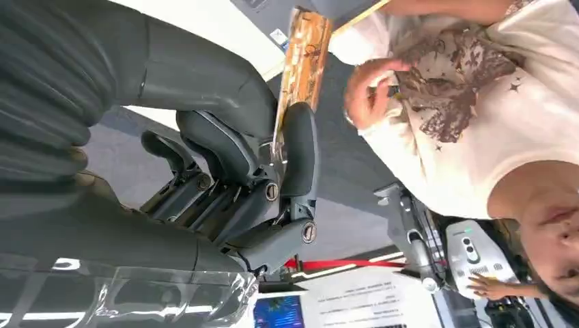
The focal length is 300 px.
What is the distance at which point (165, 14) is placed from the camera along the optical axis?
376 millimetres

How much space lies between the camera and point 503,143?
0.502 meters

